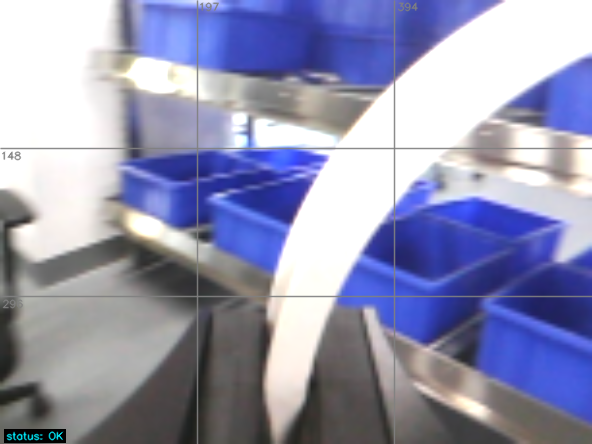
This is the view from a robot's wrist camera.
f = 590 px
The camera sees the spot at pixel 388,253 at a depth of 1.78 m.
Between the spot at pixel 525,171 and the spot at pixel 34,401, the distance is 1.41 m.
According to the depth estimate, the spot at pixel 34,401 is 1.68 m from the camera.
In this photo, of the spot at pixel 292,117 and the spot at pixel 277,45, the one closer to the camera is the spot at pixel 292,117.
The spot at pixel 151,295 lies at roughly 2.25 m from the camera.
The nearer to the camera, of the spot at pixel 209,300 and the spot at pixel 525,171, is the spot at pixel 525,171.
